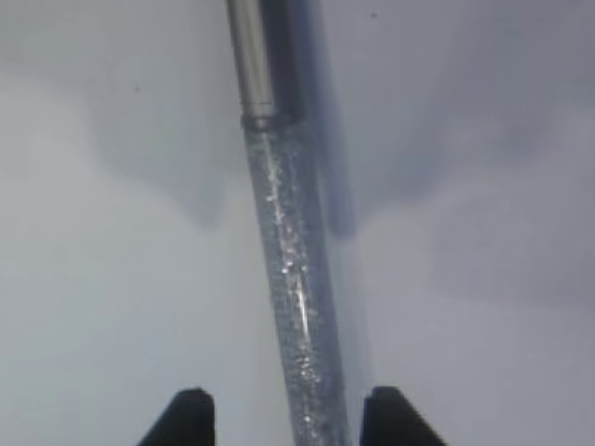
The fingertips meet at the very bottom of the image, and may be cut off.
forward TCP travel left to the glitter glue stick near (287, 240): 5.2 cm
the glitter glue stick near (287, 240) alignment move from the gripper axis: 0.1 cm to the right / 1.5 cm up
